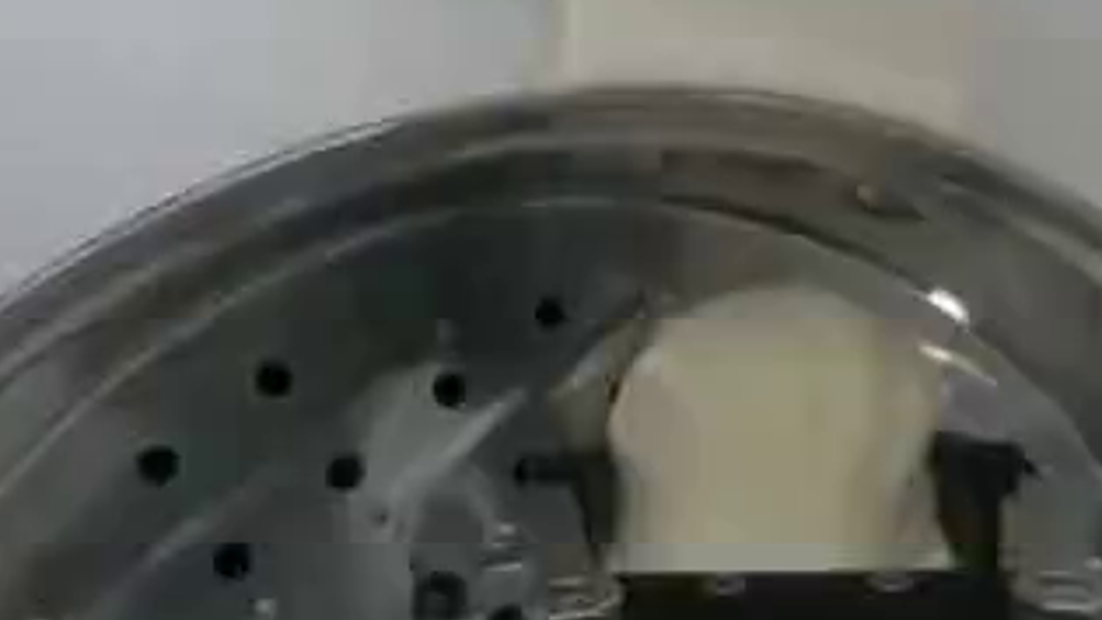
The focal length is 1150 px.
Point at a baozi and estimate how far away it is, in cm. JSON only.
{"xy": [771, 429], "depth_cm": 19.5}
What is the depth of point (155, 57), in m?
0.356
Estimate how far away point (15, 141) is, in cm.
34.3
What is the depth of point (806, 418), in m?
0.196
